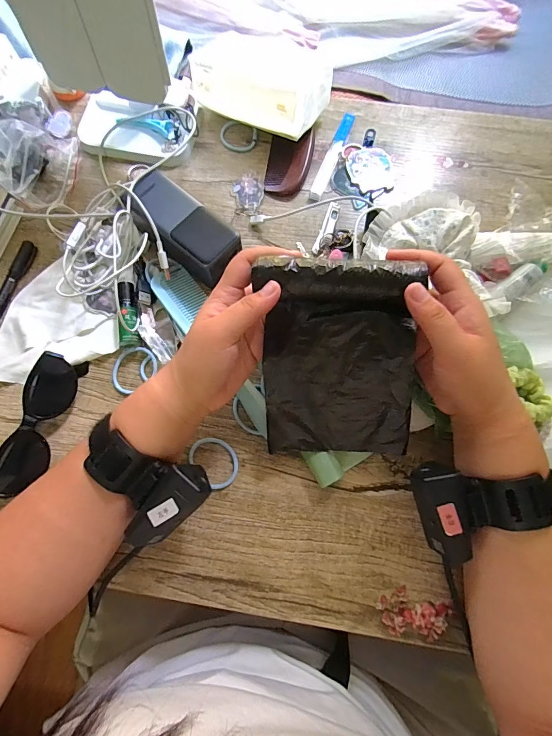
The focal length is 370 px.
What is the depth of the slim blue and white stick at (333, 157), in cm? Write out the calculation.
Opposite edges: (351, 114), (311, 202)
True size ≈ 11.8 cm
Size in the image = √((351 − 311)² + (202 − 114)²) = 97 px
Depth = focal length × true size / size in the image = 370 × 11.8 / 97 = 45.0 cm
